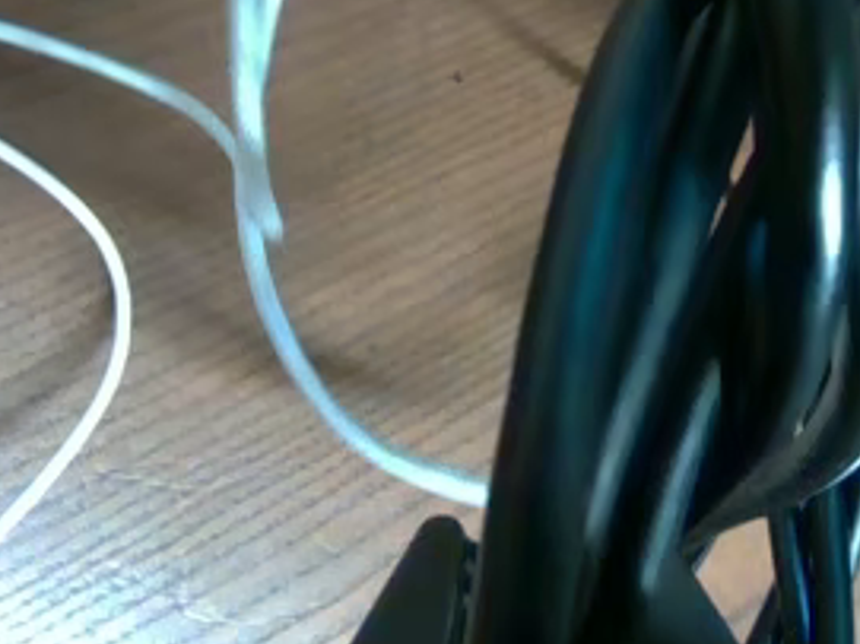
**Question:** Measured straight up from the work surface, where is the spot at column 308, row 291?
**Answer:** It's 0.0 centimeters up.

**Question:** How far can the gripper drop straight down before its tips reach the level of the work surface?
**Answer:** The tips are 14.9 centimeters up.

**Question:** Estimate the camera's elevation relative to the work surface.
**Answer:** It's 22.7 centimeters up.

